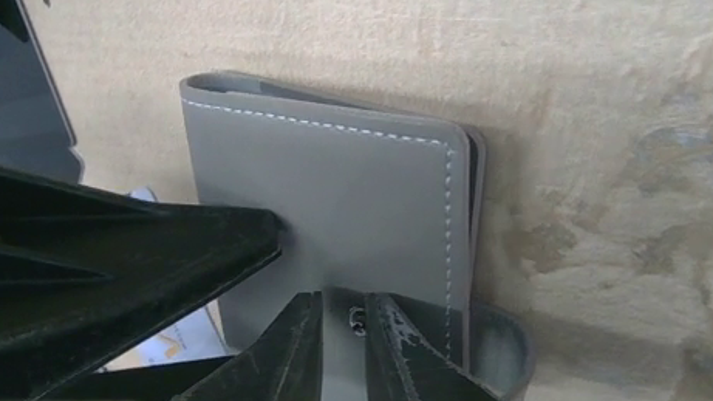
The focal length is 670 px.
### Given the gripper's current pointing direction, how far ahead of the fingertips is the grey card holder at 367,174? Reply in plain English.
The along-axis distance from the fingertips to the grey card holder at 367,174 works out to 0.7 in.

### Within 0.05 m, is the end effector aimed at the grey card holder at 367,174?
yes

